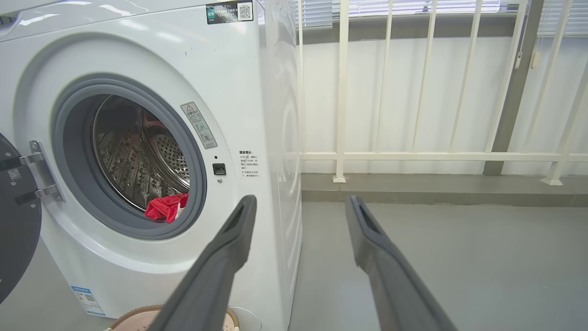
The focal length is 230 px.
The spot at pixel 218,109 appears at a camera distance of 13 inches.
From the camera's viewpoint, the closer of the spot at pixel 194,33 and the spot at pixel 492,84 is the spot at pixel 194,33.
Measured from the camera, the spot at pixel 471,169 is 47 inches away.
